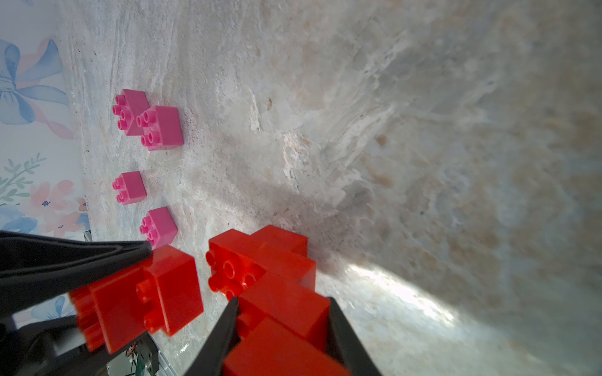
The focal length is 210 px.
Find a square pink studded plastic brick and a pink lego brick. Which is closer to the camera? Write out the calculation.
Square pink studded plastic brick: pixel (157, 120), depth: about 17.7 cm
Pink lego brick: pixel (128, 183), depth: about 25.6 cm
Comparison: 17.7 < 25.6
Closer: square pink studded plastic brick
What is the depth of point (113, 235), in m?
0.40
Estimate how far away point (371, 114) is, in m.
0.10
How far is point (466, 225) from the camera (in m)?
0.08
